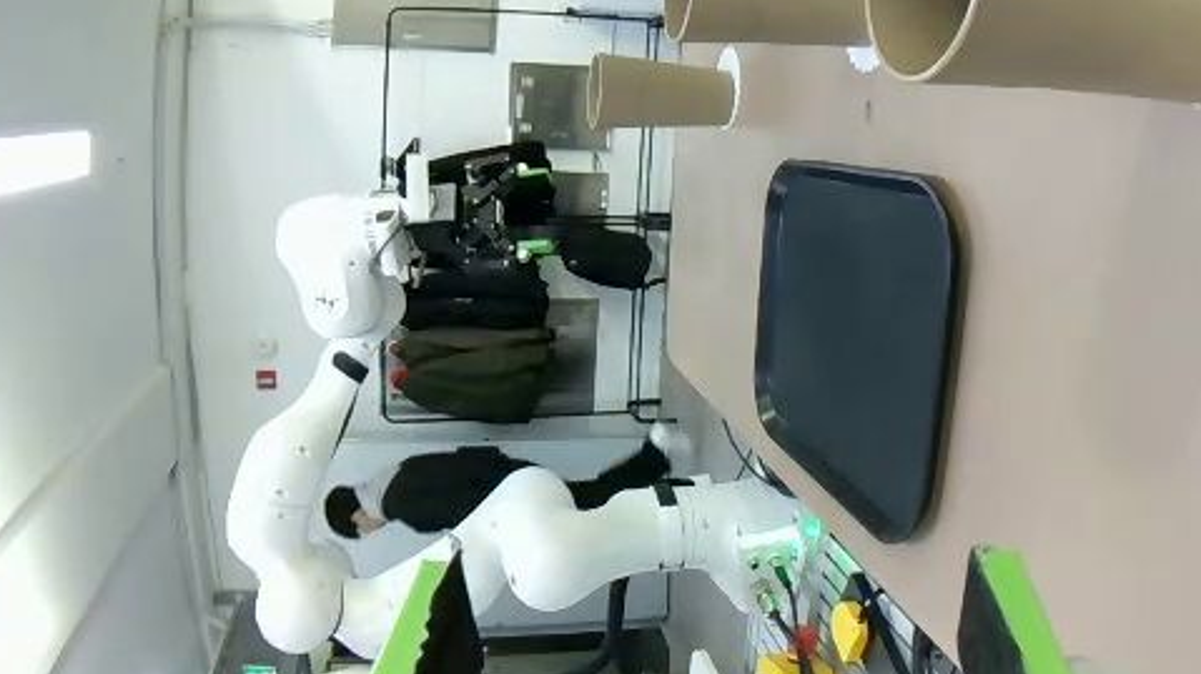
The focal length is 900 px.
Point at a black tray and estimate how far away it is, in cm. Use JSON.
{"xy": [858, 241], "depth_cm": 70.9}
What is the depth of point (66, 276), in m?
2.736
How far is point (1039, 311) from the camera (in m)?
0.489
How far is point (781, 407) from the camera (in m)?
0.870
